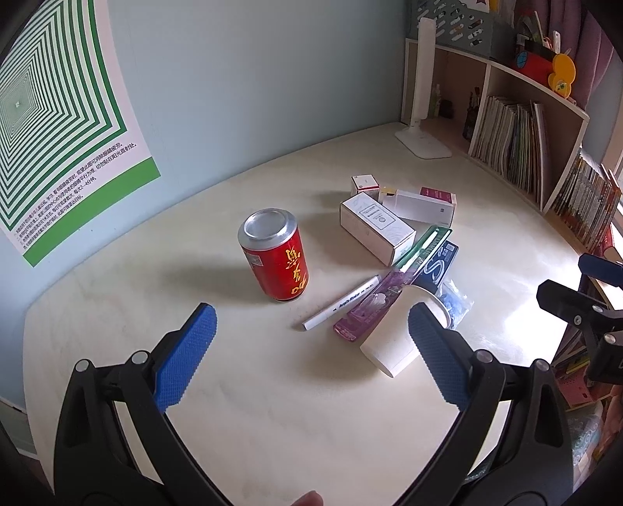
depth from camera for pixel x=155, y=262 about 37.0 cm
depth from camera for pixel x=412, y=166 about 49.4 cm
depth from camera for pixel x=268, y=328 about 28.8 cm
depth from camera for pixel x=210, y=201 about 46.5 cm
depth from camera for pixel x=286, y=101 about 46.8 cm
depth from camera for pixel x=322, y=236 about 38.0 cm
